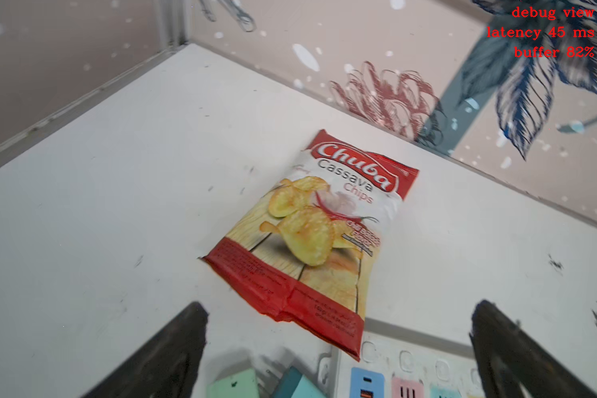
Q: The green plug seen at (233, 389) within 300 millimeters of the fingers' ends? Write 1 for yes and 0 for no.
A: 1
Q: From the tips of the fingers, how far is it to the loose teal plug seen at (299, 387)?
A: 204 millimeters
